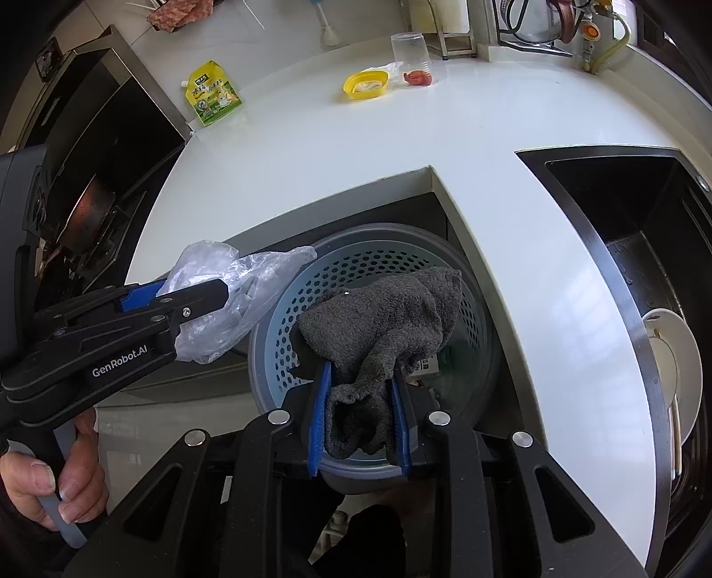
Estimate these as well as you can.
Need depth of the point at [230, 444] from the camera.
6.8 centimetres.
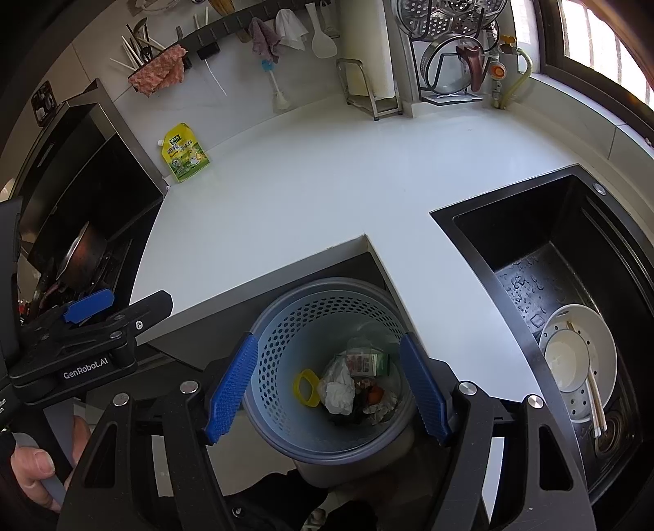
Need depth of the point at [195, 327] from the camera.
41.4 centimetres.
